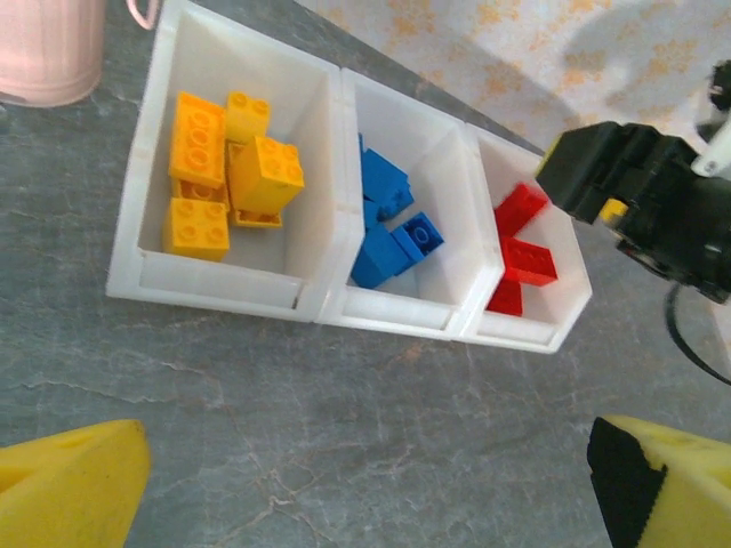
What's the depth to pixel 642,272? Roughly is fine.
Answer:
25 in
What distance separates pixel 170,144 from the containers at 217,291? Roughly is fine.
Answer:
4 in
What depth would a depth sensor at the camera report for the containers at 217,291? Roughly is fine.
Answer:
10 in
